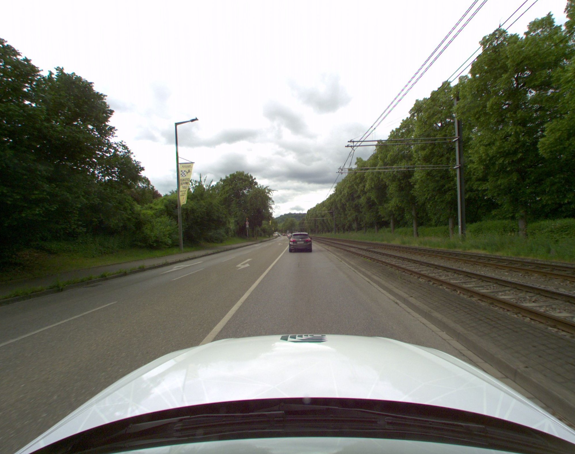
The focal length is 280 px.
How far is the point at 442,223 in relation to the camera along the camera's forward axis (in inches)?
1126

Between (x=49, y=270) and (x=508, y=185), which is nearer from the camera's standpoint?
(x=49, y=270)

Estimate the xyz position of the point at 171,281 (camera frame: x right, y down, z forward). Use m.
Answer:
(-3.80, 1.80, 9.33)

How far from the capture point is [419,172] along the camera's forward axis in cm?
2482

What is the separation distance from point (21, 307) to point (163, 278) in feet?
13.1

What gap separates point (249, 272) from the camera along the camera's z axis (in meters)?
10.4

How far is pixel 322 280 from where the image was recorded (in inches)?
340

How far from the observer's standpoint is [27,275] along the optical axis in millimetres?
10947

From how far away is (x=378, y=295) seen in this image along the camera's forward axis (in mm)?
6353

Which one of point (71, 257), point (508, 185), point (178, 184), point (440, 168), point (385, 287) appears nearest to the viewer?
point (385, 287)

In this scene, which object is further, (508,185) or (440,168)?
(440,168)

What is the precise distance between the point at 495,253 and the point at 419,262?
5009 millimetres

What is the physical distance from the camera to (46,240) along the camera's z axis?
1528 cm

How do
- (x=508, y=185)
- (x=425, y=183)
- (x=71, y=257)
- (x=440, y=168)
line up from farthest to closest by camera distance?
(x=425, y=183), (x=440, y=168), (x=508, y=185), (x=71, y=257)

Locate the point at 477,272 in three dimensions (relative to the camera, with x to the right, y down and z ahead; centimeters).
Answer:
(629, 148, 886)

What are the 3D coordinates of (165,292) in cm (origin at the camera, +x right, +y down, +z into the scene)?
(-324, 172, 753)

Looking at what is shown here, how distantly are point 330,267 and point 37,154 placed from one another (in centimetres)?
1080

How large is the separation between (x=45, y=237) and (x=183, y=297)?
43.9ft

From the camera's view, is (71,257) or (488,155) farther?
(488,155)

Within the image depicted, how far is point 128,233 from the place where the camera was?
1941cm

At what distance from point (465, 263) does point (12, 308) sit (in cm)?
1475

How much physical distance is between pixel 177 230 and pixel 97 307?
810 inches

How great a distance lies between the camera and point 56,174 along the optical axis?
10.4 m
